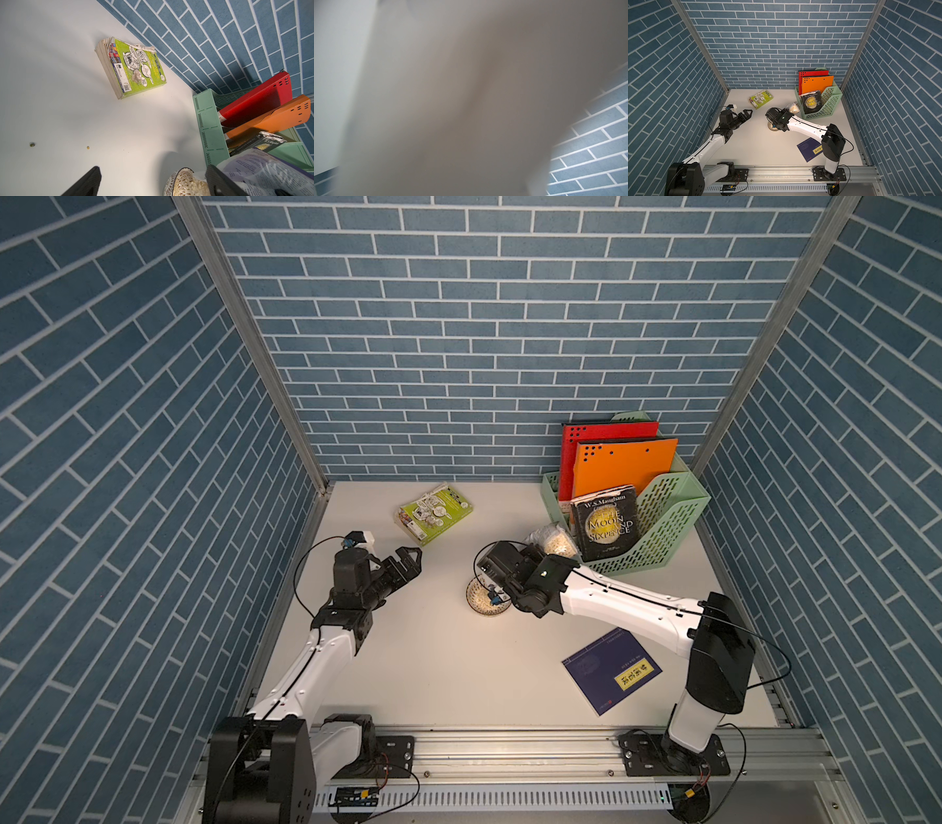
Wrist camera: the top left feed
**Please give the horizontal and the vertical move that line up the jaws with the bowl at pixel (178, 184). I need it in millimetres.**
56 millimeters to the right, 173 millimeters down.

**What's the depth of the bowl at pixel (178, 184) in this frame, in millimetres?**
Approximately 248 millimeters.

